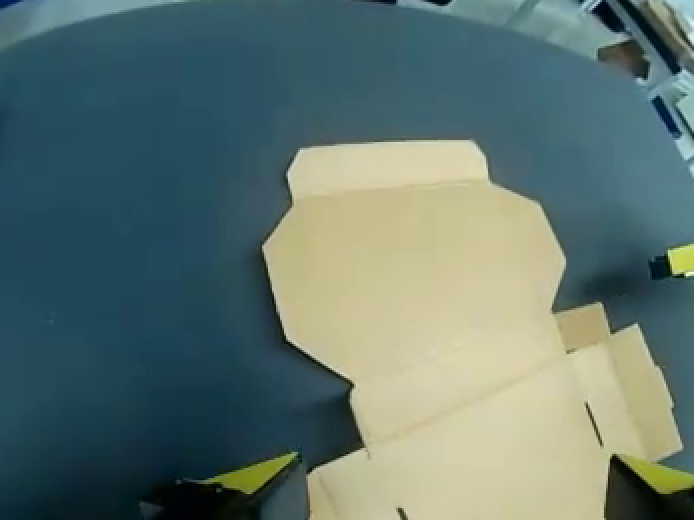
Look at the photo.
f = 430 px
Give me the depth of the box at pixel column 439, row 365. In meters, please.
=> roughly 0.289 meters
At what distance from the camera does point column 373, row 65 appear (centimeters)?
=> roughly 40.5 centimeters
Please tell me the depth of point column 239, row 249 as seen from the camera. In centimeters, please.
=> roughly 28.7 centimeters
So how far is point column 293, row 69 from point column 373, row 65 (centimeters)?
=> roughly 8.6 centimeters
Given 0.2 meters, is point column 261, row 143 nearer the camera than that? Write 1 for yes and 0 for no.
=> 0
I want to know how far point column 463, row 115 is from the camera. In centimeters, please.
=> roughly 41.0 centimeters
